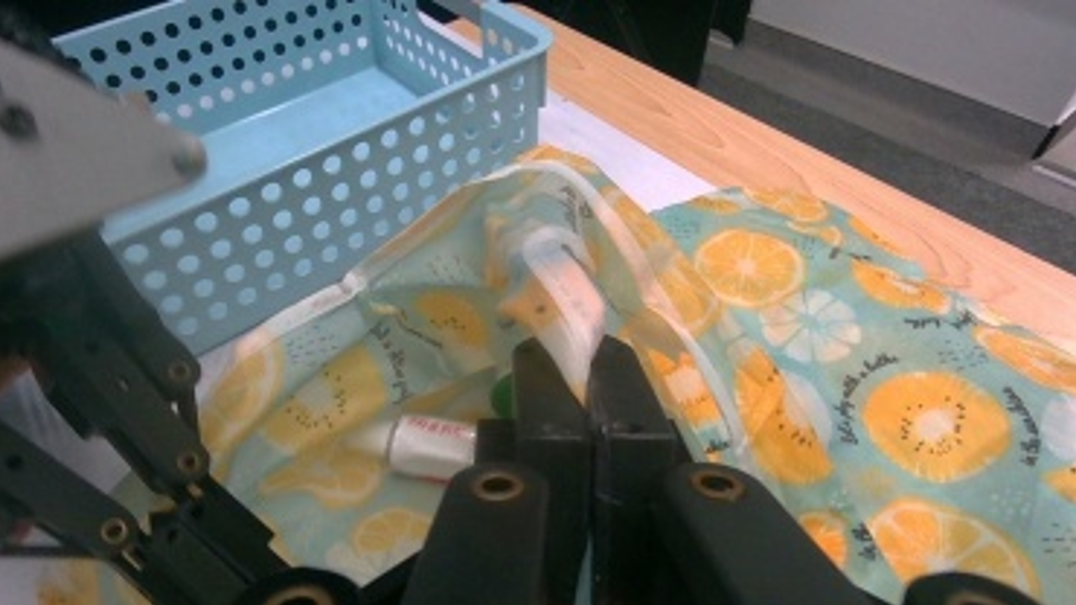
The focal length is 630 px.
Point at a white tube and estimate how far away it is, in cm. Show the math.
Pixel: (431, 443)
Edge pixels: (408, 476), (418, 416)
Span in the image = sqrt((418 - 408)^2 + (476 - 416)^2) = 61 px
True span: about 2.3 cm
Distance = focal length * true span / span in the image = 630 * 2.3 / 61 = 23.8 cm
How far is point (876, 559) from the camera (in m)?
0.217
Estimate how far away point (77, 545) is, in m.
0.131
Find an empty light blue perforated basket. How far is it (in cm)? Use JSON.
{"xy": [332, 161], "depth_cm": 28.0}
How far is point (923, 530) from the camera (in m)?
0.223
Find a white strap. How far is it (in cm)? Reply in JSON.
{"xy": [580, 292], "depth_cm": 11.3}
